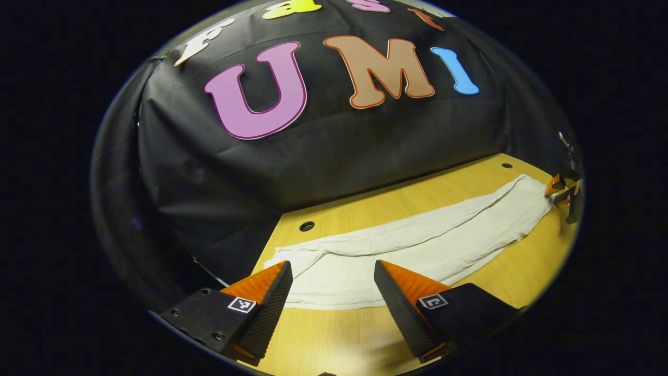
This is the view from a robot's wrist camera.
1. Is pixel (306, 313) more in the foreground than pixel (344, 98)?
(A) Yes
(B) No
A
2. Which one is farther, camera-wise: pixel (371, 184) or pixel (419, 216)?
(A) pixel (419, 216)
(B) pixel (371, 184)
B
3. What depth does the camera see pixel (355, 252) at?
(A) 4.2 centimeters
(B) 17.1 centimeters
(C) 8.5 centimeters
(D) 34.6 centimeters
D
